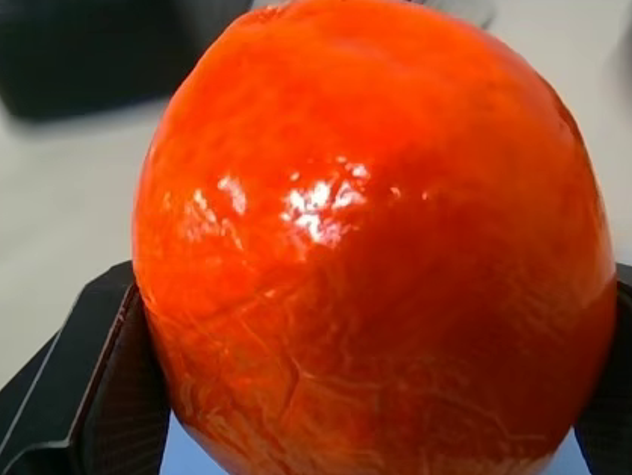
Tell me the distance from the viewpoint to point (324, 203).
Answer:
Approximately 5.9cm
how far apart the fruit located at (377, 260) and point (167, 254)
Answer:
Approximately 2.4cm
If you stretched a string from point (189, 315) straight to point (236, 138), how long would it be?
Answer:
Approximately 2.0cm
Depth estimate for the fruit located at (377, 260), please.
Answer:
Approximately 5.9cm
